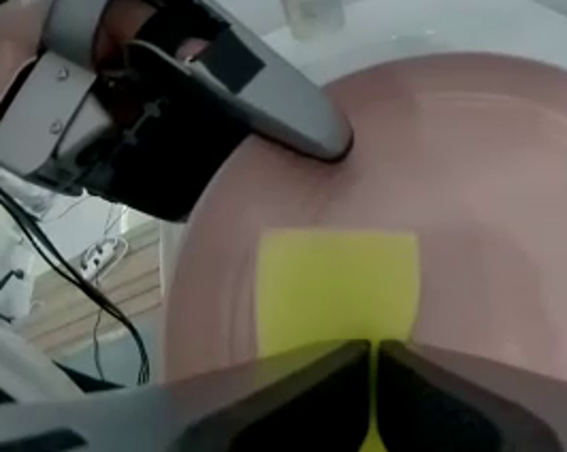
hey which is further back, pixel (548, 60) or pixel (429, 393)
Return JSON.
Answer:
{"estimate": "pixel (548, 60)"}
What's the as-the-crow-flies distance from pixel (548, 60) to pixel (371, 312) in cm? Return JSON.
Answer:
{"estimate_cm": 26.1}
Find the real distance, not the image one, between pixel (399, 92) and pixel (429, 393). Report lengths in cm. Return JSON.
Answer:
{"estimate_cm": 14.0}
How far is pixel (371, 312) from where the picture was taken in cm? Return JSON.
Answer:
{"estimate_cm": 11.6}
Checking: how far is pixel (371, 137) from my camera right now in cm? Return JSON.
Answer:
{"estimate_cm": 15.4}
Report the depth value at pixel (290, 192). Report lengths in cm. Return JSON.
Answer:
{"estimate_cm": 15.0}
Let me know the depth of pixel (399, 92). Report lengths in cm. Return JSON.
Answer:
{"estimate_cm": 15.1}
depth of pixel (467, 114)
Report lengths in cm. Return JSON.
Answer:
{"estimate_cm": 14.0}
